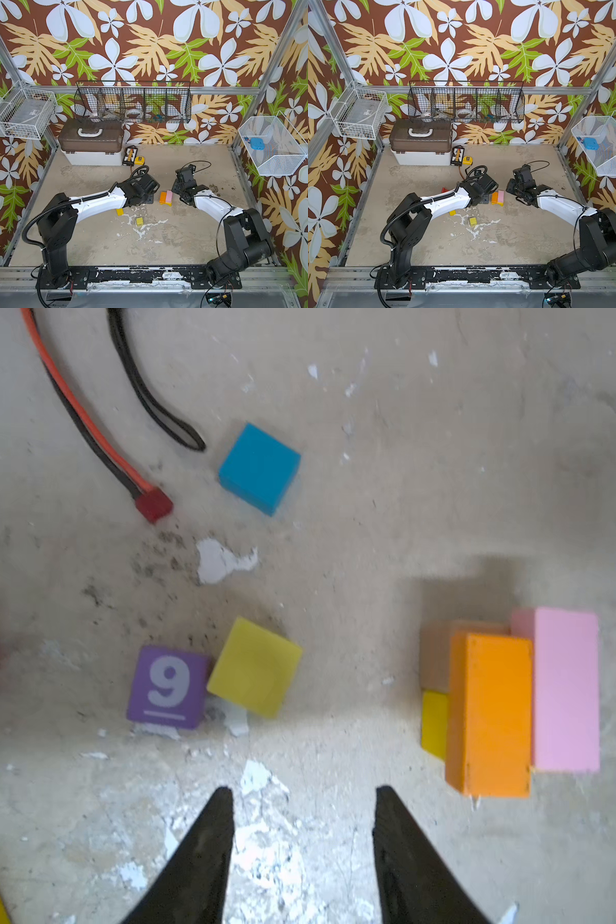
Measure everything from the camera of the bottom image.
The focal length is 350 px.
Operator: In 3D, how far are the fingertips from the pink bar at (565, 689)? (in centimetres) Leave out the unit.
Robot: 11.9
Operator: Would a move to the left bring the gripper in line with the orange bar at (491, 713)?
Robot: nope
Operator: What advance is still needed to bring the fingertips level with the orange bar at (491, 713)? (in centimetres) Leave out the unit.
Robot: 4.3
